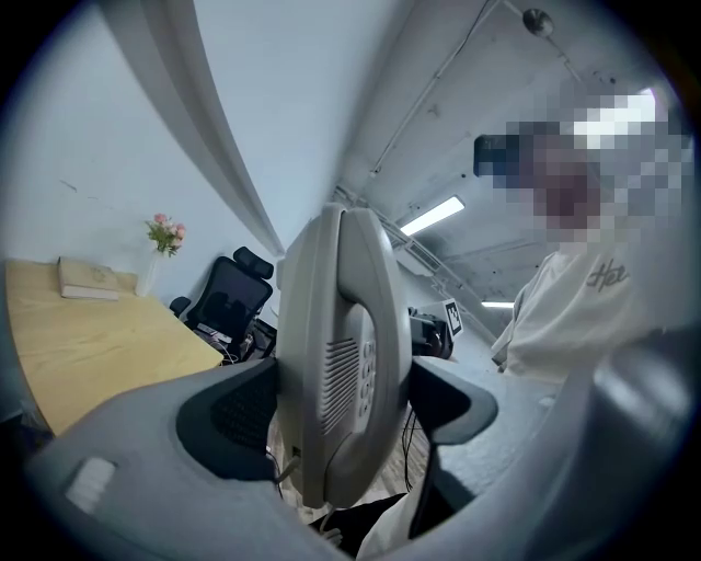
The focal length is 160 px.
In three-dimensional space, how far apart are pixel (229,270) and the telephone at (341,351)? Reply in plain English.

They're about 1.48 m apart.

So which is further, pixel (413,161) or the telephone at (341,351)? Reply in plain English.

pixel (413,161)

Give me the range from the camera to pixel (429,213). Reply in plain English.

Somewhere near 2.16 m.

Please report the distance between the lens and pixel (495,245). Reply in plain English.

Roughly 2.37 m.

